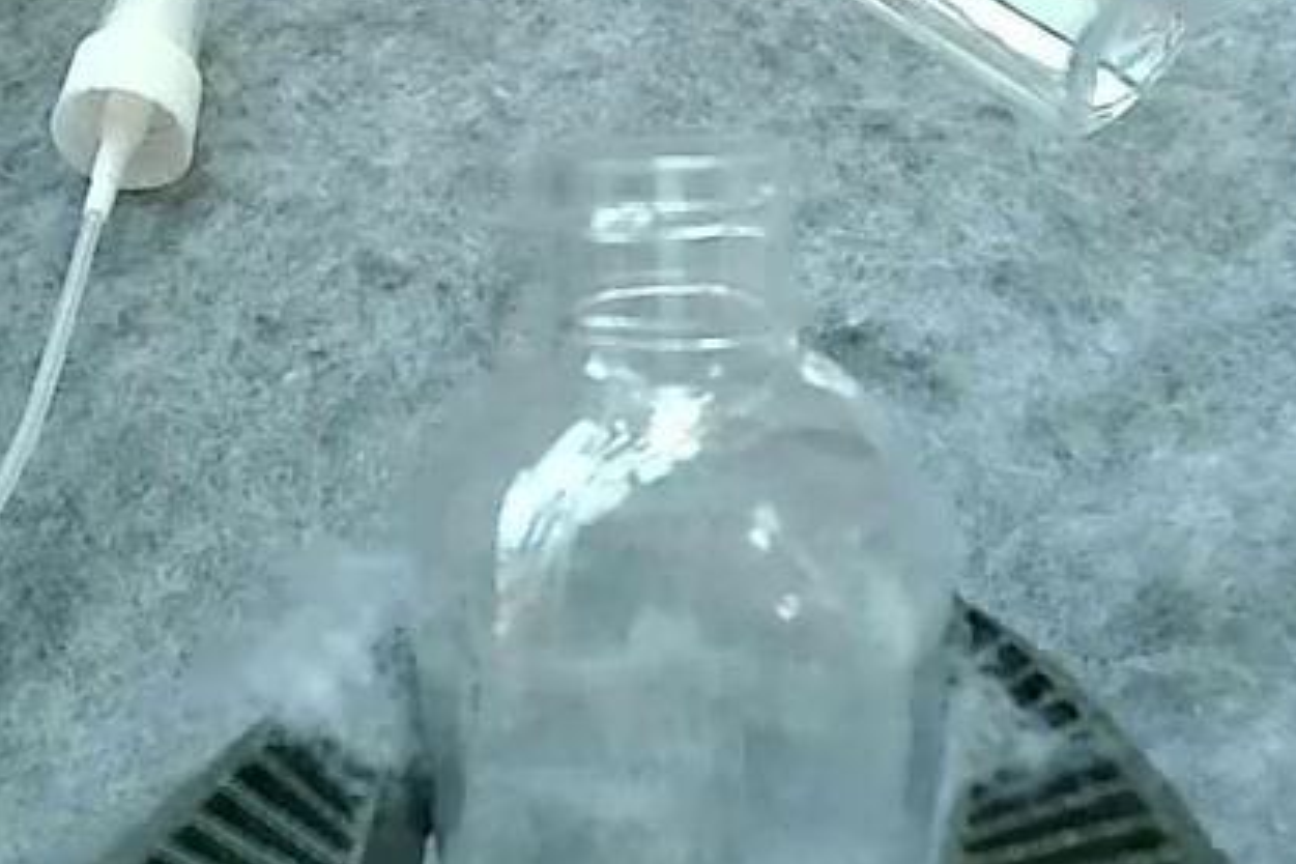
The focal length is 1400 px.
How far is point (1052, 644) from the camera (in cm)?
18.3
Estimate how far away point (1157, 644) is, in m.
0.181
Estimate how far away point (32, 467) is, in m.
0.215
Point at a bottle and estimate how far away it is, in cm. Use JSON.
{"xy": [688, 551], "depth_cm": 9.7}
